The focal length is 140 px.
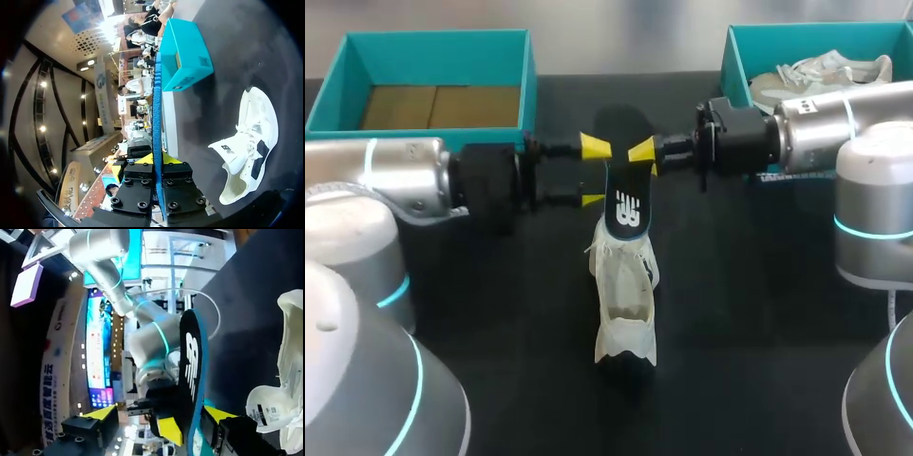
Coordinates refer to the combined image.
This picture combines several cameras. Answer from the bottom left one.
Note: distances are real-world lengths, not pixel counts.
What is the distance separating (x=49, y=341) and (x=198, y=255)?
5.452 meters

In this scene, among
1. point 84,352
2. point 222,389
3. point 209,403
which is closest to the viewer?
point 222,389

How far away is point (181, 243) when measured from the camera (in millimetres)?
2412

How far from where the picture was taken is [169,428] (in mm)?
146

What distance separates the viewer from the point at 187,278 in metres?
3.796

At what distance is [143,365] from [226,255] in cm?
196.9

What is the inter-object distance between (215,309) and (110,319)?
5.732 meters

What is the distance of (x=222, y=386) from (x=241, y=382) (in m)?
0.153

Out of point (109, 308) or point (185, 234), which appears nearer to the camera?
point (185, 234)

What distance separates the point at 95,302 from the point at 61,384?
3618 mm

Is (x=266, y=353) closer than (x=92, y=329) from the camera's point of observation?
Yes

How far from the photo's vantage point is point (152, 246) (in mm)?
3033

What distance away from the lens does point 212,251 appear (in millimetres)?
2045

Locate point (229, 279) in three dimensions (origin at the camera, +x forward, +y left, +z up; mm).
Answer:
(468, -300, 258)

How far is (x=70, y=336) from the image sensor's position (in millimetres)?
4526

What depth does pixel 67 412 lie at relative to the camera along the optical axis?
13.236ft

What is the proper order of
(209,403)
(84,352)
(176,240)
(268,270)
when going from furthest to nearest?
1. (84,352)
2. (176,240)
3. (209,403)
4. (268,270)

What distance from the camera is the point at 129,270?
1.409 m

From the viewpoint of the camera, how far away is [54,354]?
4.330 metres

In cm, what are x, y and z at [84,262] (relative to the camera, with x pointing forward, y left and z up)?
(35.1, 20.3, 24.5)

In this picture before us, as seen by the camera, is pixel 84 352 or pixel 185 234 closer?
pixel 185 234

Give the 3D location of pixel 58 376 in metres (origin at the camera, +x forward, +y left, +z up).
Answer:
(4.214, 3.332, -1.136)

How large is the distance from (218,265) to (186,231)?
80.2 cm
